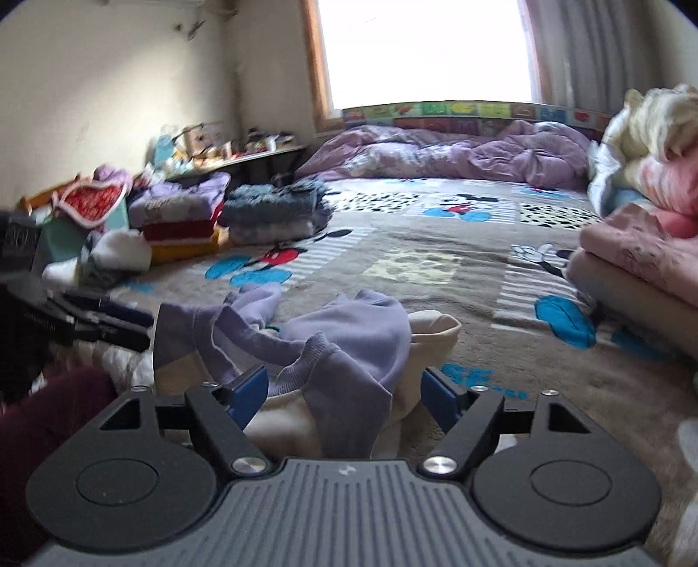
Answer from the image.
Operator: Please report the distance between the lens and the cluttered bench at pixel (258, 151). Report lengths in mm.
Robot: 1918 millimeters, roughly.
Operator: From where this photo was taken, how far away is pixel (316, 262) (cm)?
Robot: I'd say 58.7 centimeters.
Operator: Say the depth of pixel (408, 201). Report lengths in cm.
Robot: Its depth is about 99.5 centimeters.
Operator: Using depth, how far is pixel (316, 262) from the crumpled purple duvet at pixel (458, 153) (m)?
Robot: Roughly 1.160 meters in a straight line.
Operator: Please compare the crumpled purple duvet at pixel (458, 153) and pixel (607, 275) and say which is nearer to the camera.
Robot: Pixel (607, 275), I think.
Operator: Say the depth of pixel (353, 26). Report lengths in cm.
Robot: Roughly 160.2 centimeters.
